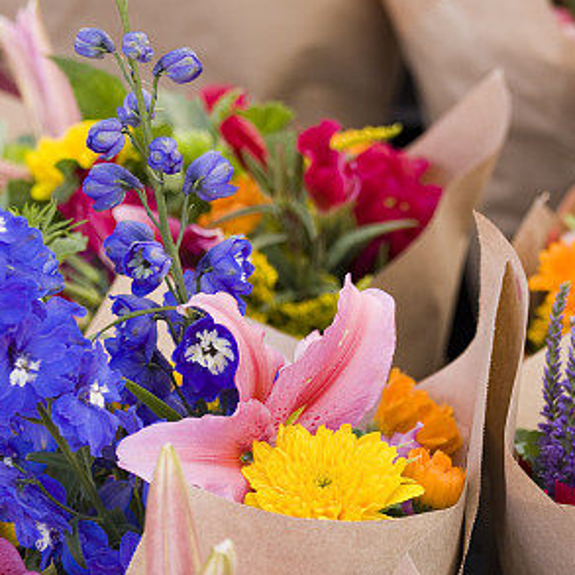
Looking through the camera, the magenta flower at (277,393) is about 37.5 inches away.
